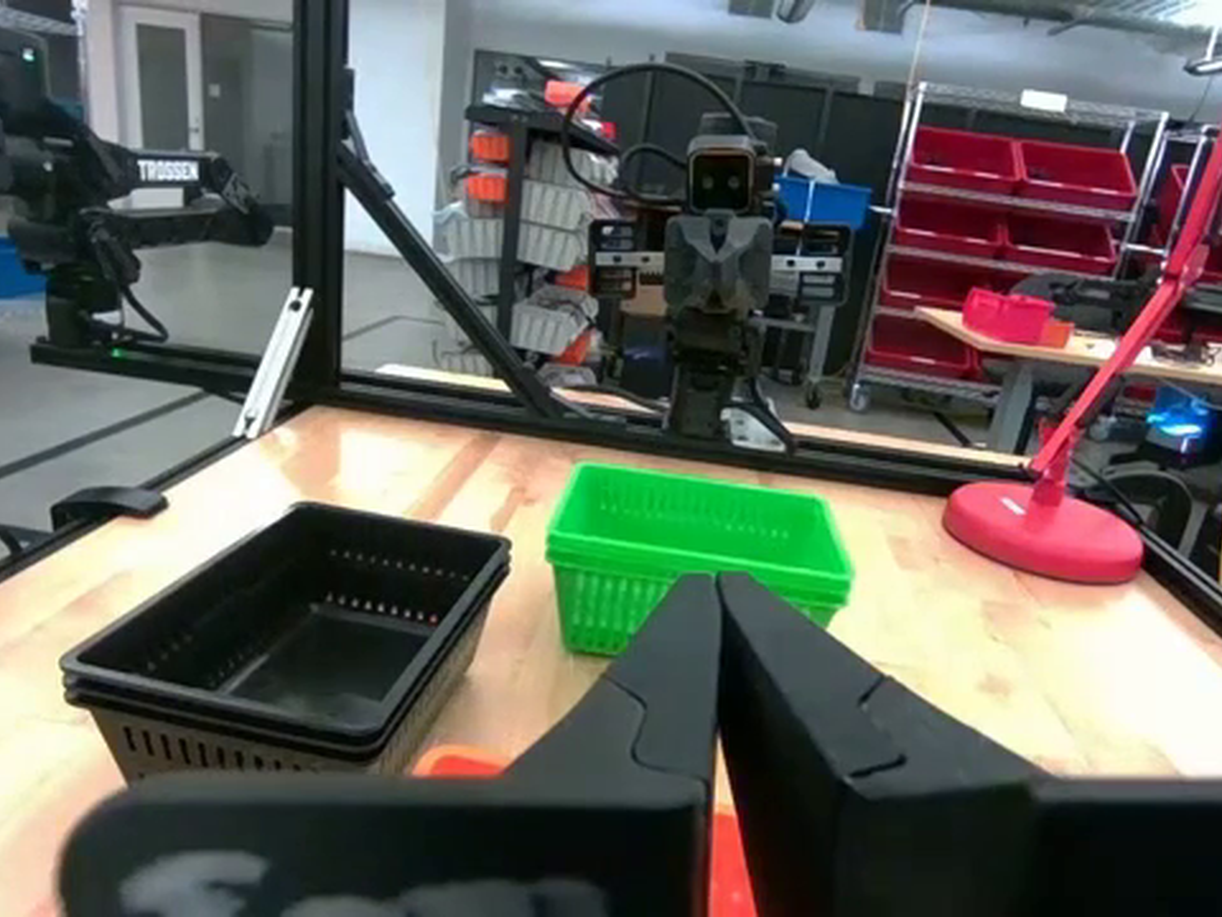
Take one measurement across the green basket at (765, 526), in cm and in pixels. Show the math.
Real size: about 15.2 cm
Edge pixels: (548, 559), (846, 559)
Apparent size = 846 - 548 = 298 px
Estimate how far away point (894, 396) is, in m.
3.96
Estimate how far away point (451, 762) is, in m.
0.25
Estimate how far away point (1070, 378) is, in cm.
261.3
